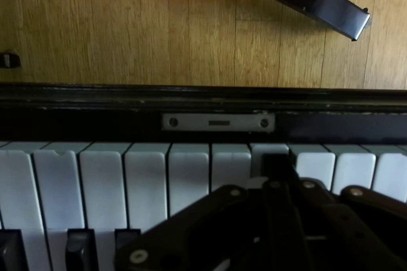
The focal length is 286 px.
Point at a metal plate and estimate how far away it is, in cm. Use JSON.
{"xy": [219, 117], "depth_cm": 17.2}
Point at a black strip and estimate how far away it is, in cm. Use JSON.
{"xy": [360, 126], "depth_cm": 17.8}
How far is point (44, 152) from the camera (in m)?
0.151
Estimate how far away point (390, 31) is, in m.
0.858
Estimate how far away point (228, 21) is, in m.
0.824
